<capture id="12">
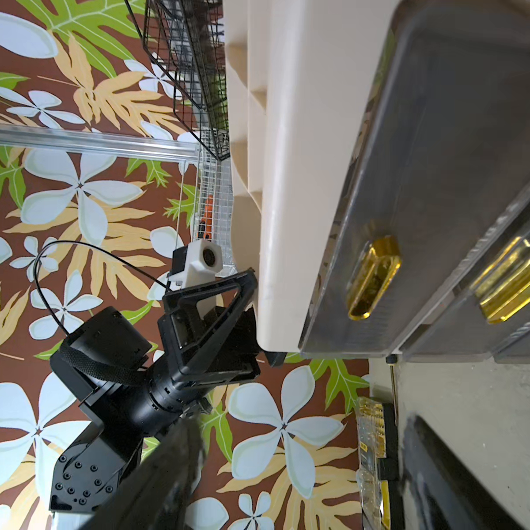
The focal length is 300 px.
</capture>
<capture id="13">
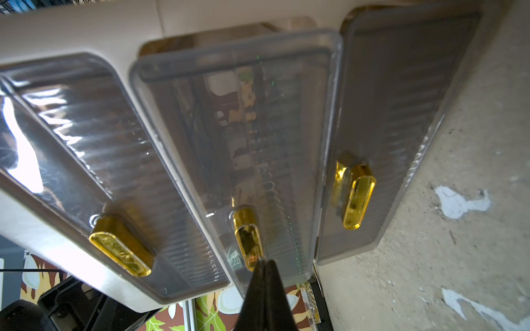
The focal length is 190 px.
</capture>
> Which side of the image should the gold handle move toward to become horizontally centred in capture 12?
left
